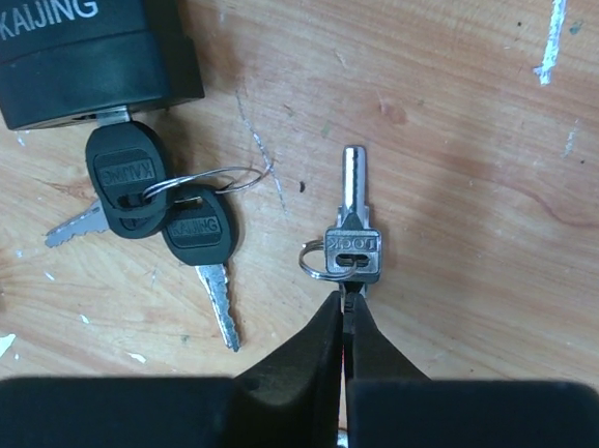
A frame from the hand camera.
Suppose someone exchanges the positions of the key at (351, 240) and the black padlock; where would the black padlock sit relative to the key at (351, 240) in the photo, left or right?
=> right
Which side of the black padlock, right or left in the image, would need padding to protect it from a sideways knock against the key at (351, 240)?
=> right
